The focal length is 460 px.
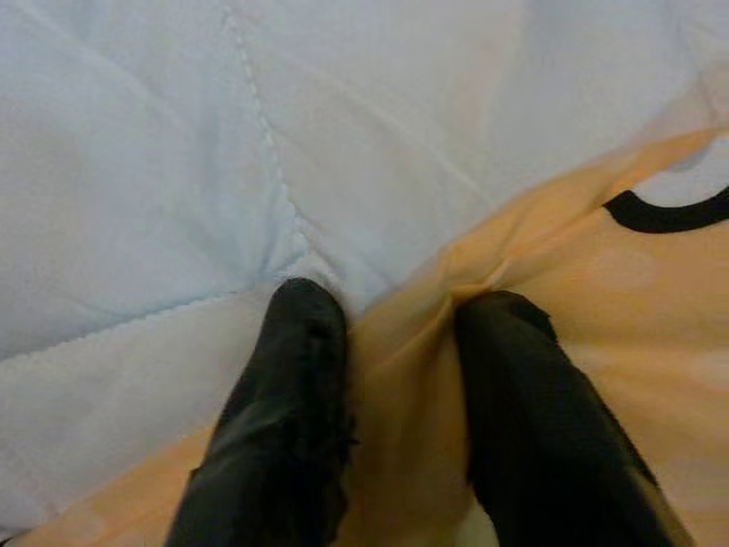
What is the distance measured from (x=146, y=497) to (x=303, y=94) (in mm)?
93

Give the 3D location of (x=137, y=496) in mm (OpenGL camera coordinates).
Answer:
(-50, -50, -102)

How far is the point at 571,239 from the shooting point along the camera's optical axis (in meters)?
0.096

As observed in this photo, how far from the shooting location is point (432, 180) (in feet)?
0.317

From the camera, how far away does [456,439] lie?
3.49 inches

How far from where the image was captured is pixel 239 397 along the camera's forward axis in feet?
0.228

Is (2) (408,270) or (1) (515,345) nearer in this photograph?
(1) (515,345)

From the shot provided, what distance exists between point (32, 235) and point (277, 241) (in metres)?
0.050

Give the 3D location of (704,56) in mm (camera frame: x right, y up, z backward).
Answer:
(66, 42, -91)

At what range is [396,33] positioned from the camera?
9.2 cm

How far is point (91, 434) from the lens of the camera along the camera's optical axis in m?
0.101

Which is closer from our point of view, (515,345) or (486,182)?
(515,345)

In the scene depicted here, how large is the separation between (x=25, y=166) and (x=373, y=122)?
0.239ft

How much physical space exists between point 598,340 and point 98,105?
0.378 feet

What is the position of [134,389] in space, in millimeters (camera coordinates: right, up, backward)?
(-50, -26, -101)

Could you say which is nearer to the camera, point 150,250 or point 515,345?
point 515,345

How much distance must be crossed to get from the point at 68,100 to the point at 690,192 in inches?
5.13

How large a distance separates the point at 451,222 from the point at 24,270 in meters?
0.088

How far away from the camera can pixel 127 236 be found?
9.8cm

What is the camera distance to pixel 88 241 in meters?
0.097

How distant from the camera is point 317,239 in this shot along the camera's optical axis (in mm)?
98
